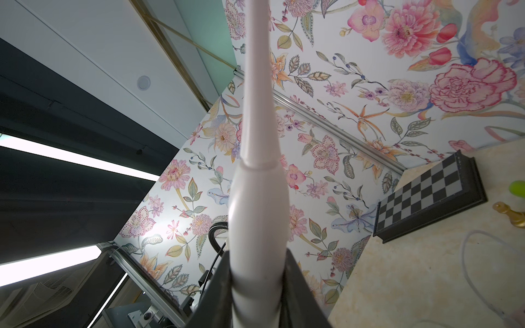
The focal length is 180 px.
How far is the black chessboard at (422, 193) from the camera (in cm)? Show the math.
Real span: about 14.2 cm
Endpoints: (416, 178), (434, 221)
Span in pixels = sqrt((434 - 416)^2 + (221 - 178)^2) = 47 px
Distance from the camera = focal length * real span / span in pixels = 180 * 14.2 / 47 = 54.4 cm
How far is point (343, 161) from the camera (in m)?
0.879
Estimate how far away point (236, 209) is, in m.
0.063
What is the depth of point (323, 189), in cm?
85.9
